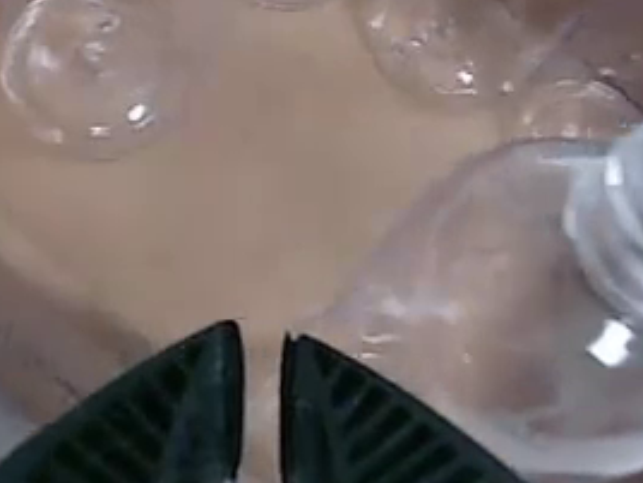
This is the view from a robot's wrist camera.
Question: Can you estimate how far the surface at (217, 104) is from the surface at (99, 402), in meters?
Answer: 0.132 meters

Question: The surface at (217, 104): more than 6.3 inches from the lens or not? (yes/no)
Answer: Yes

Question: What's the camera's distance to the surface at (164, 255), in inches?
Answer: 8.7 inches

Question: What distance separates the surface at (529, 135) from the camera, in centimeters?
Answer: 25.7 centimeters

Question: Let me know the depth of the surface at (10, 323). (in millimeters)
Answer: 170 millimeters

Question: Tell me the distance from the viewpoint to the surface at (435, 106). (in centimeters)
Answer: 25.2 centimeters

